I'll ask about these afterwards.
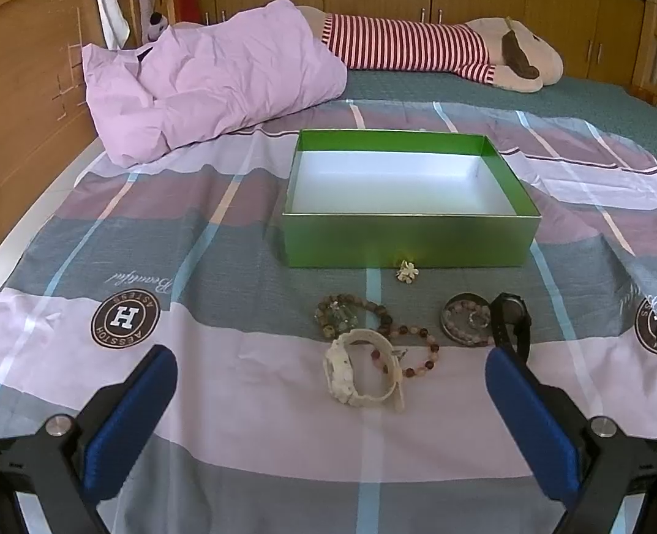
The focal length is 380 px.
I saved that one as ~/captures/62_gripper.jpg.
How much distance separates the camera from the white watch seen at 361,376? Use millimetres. 310
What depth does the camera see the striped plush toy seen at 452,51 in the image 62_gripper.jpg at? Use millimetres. 949
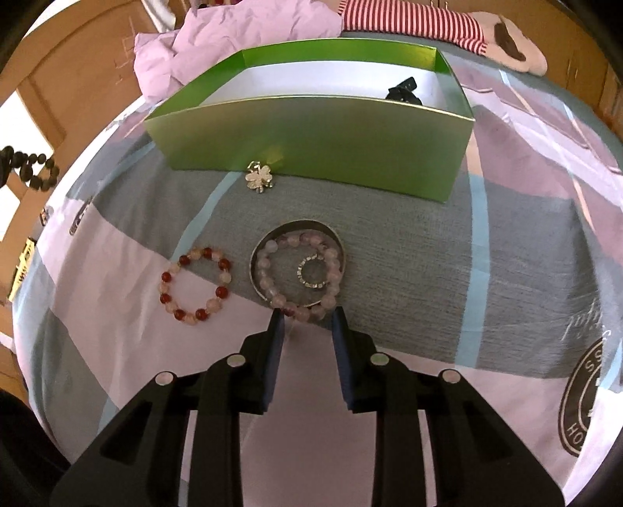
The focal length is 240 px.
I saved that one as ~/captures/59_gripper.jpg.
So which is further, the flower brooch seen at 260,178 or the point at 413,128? flower brooch seen at 260,178
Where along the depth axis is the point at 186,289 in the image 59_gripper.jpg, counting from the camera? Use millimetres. 150
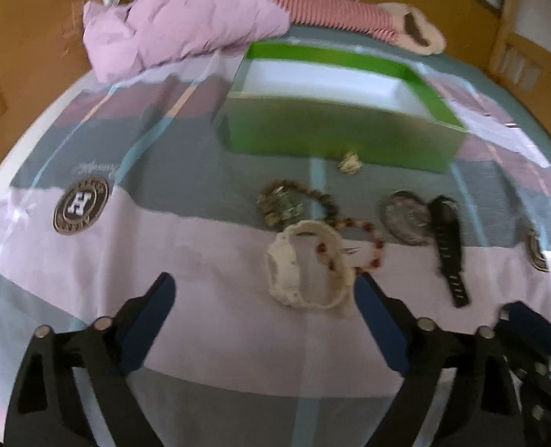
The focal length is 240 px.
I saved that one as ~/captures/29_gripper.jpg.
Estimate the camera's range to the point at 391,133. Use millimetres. 216
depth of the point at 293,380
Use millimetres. 137
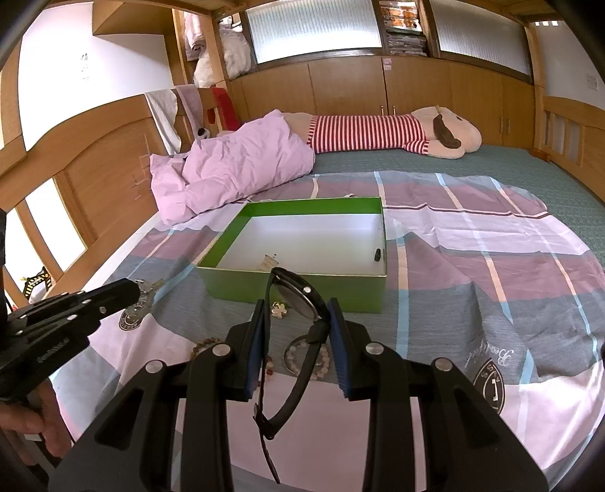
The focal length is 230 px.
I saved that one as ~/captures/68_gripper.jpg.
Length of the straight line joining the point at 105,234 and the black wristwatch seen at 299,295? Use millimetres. 676
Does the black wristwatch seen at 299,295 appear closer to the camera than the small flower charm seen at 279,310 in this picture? yes
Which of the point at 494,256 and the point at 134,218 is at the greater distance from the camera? point at 134,218
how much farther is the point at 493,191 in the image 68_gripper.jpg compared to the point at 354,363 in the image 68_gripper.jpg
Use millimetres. 417
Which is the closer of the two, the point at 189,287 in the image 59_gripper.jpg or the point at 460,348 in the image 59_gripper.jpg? point at 460,348 in the image 59_gripper.jpg
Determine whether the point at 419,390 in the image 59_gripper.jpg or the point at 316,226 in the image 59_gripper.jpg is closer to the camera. point at 419,390 in the image 59_gripper.jpg
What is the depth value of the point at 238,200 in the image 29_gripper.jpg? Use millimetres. 215
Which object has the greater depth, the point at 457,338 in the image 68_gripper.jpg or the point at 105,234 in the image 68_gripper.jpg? point at 105,234 in the image 68_gripper.jpg
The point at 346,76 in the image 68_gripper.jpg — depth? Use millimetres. 937
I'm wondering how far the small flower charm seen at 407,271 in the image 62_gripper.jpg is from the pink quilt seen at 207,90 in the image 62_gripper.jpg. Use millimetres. 495
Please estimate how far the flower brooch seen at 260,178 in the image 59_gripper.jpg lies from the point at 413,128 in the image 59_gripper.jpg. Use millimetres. 117
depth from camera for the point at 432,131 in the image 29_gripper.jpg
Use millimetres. 206
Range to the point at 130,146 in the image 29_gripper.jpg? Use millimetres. 220
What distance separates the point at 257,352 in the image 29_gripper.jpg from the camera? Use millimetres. 147
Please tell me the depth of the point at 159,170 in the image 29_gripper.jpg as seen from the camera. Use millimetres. 229
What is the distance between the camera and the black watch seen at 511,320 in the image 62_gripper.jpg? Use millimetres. 340
